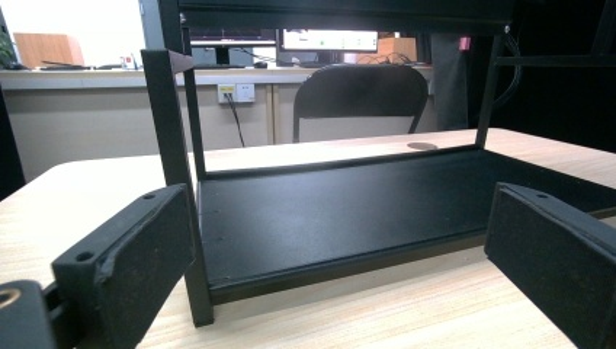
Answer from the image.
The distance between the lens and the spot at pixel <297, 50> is 1.836 m.
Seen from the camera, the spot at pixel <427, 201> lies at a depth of 0.337 m.
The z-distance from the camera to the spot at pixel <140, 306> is 0.067 m.
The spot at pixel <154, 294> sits 0.073 m from the camera.
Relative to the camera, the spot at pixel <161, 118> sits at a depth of 0.141 m.
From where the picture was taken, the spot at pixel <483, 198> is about 0.346 m away.
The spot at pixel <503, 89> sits 1.432 m from the camera.
